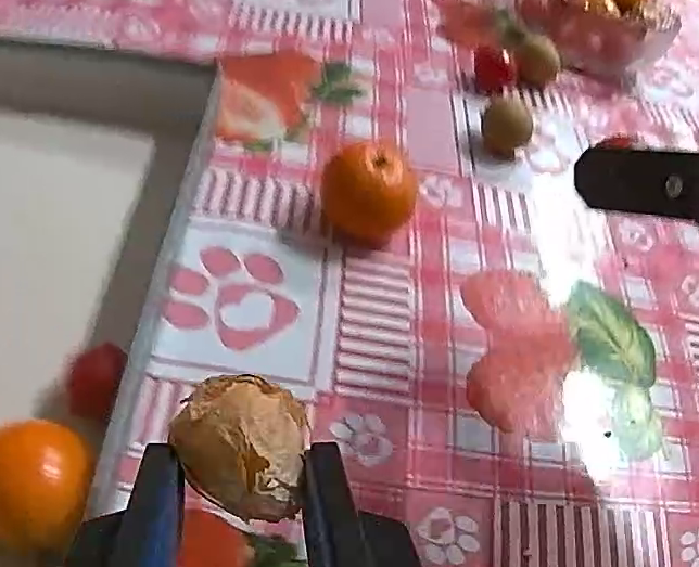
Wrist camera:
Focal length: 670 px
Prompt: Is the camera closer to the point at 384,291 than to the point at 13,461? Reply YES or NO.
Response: NO

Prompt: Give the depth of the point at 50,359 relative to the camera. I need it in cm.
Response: ~19.4cm

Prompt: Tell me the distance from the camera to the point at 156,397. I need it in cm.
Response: ~19.9cm

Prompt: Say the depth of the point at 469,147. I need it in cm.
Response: ~31.2cm

